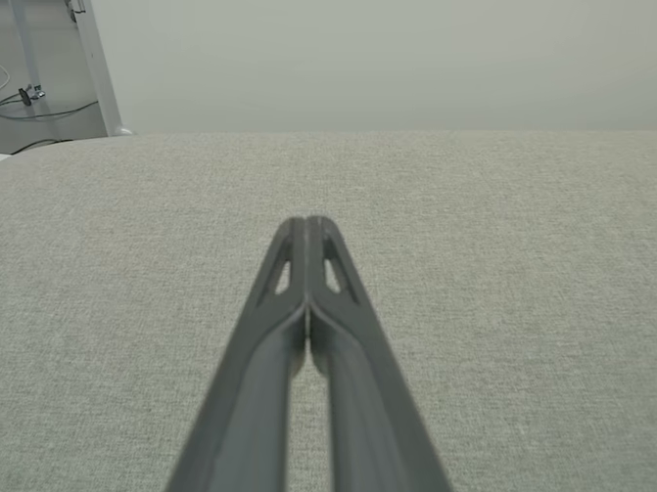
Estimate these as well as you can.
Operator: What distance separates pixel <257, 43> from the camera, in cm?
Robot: 63.2 cm
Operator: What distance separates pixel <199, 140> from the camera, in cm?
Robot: 46.2 cm
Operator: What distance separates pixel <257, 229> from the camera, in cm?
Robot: 33.2 cm
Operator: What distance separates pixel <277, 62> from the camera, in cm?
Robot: 64.9 cm
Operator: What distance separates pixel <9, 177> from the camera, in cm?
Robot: 41.2 cm
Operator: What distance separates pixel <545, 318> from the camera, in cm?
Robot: 27.5 cm
